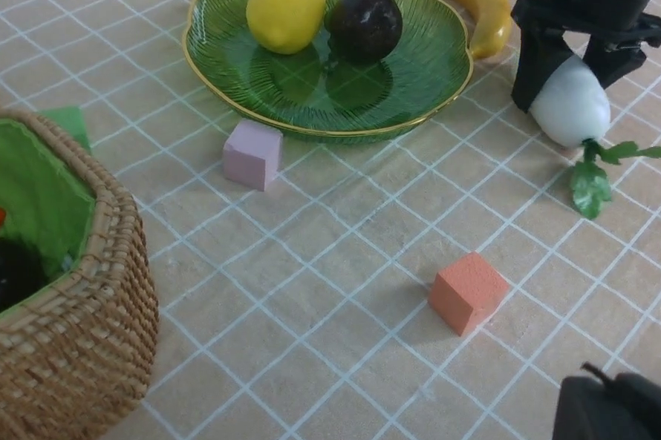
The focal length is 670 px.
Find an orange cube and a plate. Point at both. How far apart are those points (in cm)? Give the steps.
Orange cube: at (468, 289), depth ≈ 44.7 cm
Plate: at (346, 104), depth ≈ 59.9 cm
Gap across the image ≈ 17.8 cm
Depth gap = 59.9 - 44.7 = 15.2 cm
Total distance = sqrt(gap across the image^2 + depth gap^2) = sqrt(17.8^2 + 15.2^2) = 23.4 cm
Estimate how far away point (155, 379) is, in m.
0.43
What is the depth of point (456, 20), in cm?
61.9
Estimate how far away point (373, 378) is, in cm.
43.8
